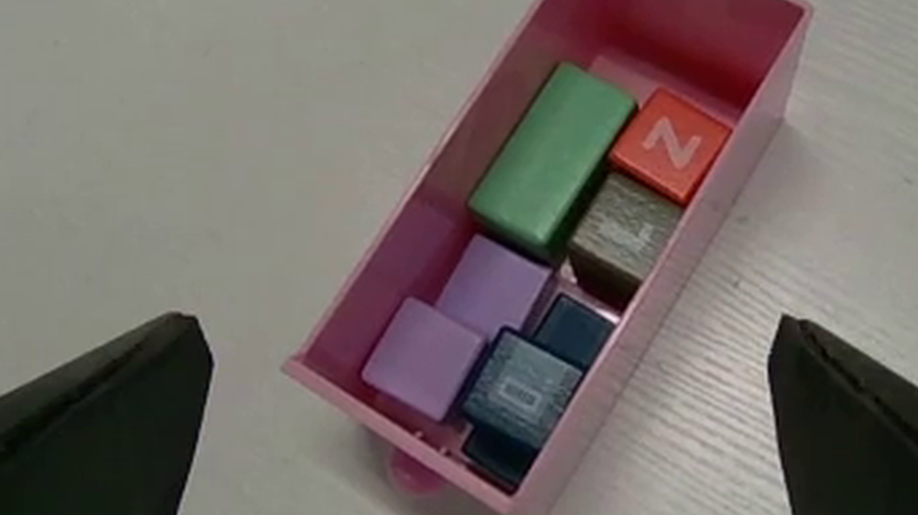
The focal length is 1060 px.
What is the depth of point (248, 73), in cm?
40.2
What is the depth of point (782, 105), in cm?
34.9
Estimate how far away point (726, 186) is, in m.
0.325
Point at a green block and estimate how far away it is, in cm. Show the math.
Location: (527, 197)
Edge pixels: (505, 238), (595, 77)
Size in the image = √((595 - 505)² + (238 - 77)²) = 184 px
True size ≈ 6.1 cm
Depth = focal length × true size / size in the image = 1060 × 6.1 / 184 = 35.1 cm
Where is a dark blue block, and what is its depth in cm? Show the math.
Location: (522, 387)
Edge pixels: (470, 387), (550, 433)
Size in the image = √((550 - 470)² + (433 - 387)²) = 92 px
True size ≈ 2.6 cm
Depth = focal length × true size / size in the image = 1060 × 2.6 / 92 = 30.0 cm
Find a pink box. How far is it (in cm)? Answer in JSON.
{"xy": [653, 17], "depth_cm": 35.0}
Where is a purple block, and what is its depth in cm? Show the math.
Location: (492, 293)
Edge pixels: (473, 328), (515, 253)
Size in the image = √((515 - 473)² + (328 - 253)²) = 86 px
True size ≈ 2.7 cm
Depth = focal length × true size / size in the image = 1060 × 2.7 / 86 = 33.3 cm
